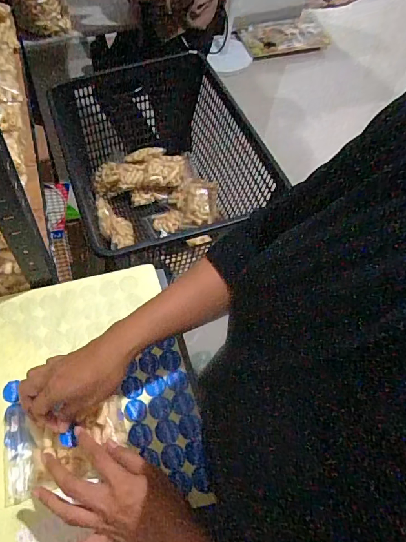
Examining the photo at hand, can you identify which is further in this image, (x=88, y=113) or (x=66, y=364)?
(x=88, y=113)

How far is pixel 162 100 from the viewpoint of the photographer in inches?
42.31

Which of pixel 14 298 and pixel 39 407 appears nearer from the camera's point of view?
pixel 39 407

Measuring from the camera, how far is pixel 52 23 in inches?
39.41

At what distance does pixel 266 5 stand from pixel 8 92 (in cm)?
207.6

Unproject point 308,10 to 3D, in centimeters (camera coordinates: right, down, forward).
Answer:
(53.2, -142.4, 231.1)

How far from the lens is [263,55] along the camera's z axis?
6.985 ft

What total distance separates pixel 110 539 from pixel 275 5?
2.677 meters

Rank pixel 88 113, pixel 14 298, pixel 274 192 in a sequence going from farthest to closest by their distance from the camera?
pixel 88 113, pixel 274 192, pixel 14 298

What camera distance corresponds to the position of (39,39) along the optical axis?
101.6cm

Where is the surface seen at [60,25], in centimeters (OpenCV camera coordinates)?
(-39.5, -67.0, 101.9)

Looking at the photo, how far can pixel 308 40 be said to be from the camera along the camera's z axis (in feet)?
7.464

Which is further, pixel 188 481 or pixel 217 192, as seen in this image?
pixel 217 192

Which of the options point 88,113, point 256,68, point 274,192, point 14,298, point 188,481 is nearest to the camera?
point 188,481

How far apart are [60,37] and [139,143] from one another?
359mm

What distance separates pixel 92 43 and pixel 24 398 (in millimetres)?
1064

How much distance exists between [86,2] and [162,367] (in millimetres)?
1004

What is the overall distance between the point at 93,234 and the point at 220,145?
1.283 ft

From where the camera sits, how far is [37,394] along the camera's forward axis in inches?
16.14

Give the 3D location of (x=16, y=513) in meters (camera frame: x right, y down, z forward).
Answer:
(-0.214, 0.274, 0.412)

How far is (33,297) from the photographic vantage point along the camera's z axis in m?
0.540

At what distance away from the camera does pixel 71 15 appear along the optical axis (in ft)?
3.333

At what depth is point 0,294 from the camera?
1.829 feet
